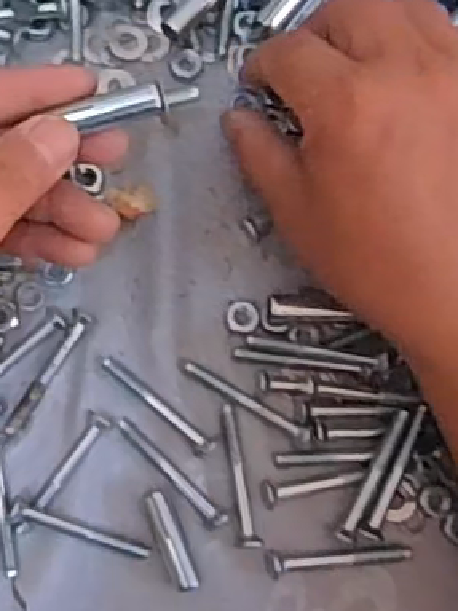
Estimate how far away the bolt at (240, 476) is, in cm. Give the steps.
Edges: (222, 404), (252, 547)
Real size ≈ 5.8 cm
Size in the image = √((252 − 222)² + (547 − 404)²) = 146 px
Focal length ≈ 890 px
Depth = focal length × real size / size in the image = 890 × 5.8 / 146 = 35.4 cm
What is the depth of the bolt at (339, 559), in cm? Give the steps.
Edges: (266, 564), (412, 555)
Real size ≈ 5.7 cm
Size in the image = √((412 − 266)² + (564 − 555)²) = 146 px
Depth = focal length × real size / size in the image = 890 × 5.7 / 146 = 34.7 cm
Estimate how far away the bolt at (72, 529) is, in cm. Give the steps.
Edges: (10, 512), (148, 557)
Real size ≈ 5.6 cm
Size in the image = √((148 − 10)² + (557 − 512)²) = 145 px
Depth = focal length × real size / size in the image = 890 × 5.6 / 145 = 34.4 cm
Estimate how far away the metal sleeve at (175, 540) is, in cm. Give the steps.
Edges: (151, 491), (191, 590)
Real size ≈ 4.2 cm
Size in the image = √((191 − 151)² + (590 − 491)²) = 107 px
Depth = focal length × real size / size in the image = 890 × 4.2 / 107 = 34.9 cm
